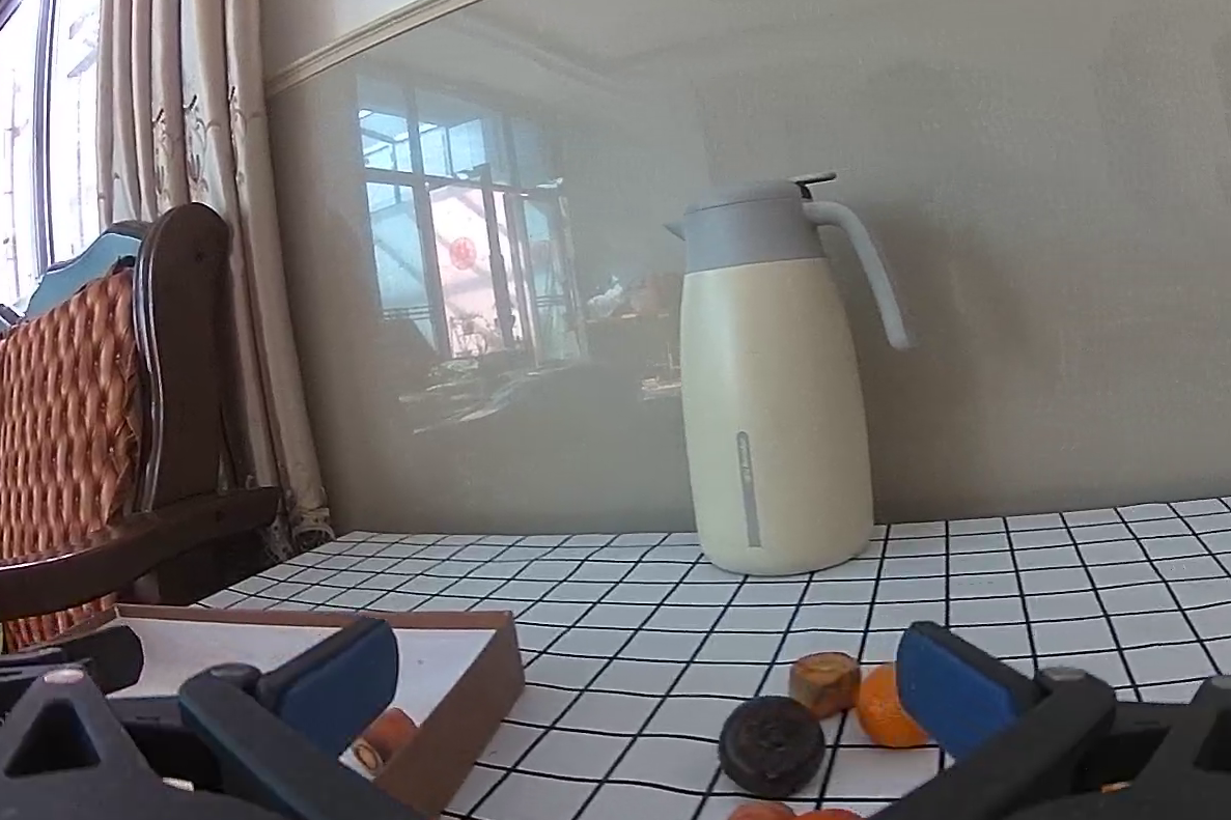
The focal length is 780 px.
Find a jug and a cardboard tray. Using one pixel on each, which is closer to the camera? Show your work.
Jug: at (770, 373), depth: about 51.2 cm
Cardboard tray: at (441, 649), depth: about 41.5 cm
Depths: 41.5 < 51.2
Answer: cardboard tray
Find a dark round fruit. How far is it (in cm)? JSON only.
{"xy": [770, 738], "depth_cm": 29.1}
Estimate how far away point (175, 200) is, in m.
0.791
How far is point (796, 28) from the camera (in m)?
0.587
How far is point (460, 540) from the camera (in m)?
0.731
